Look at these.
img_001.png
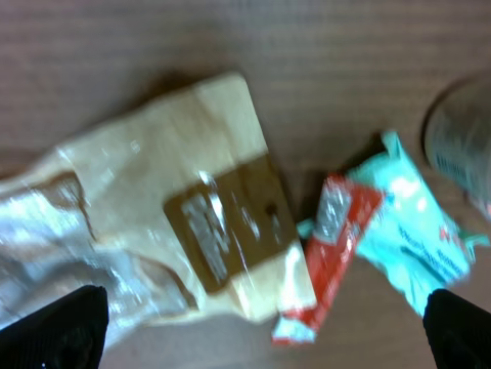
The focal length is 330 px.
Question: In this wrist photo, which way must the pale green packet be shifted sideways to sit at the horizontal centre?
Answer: left

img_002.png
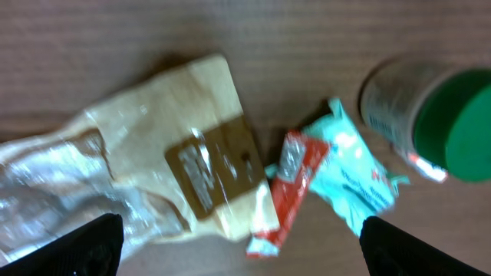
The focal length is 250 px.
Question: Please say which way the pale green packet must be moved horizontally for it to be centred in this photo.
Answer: left

